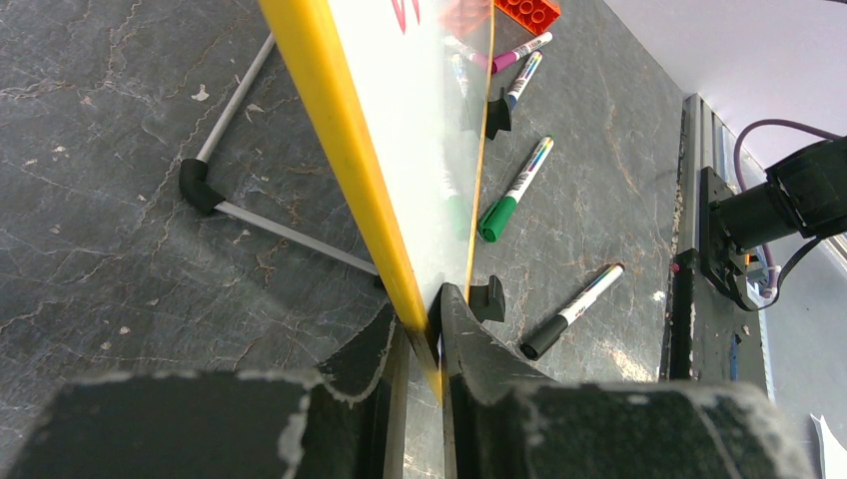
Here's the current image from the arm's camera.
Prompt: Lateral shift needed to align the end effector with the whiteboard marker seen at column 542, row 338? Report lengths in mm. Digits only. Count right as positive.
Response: +70

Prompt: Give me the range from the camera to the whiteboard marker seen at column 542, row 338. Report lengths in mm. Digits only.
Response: 262

